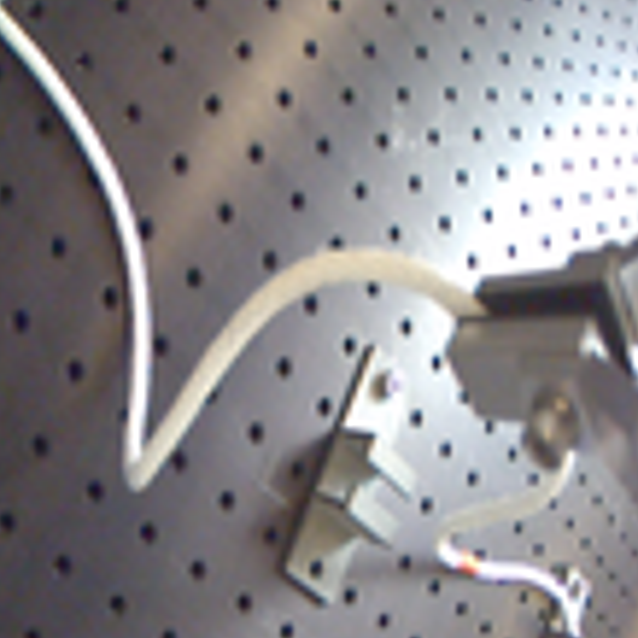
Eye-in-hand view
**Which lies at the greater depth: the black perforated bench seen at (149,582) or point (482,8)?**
Point (482,8).

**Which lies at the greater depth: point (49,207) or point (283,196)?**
Point (283,196).

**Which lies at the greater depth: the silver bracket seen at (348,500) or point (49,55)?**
The silver bracket seen at (348,500).

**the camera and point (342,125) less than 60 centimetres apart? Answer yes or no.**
Yes.

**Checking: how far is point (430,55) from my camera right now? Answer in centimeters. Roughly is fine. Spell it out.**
Thirty-one centimetres.

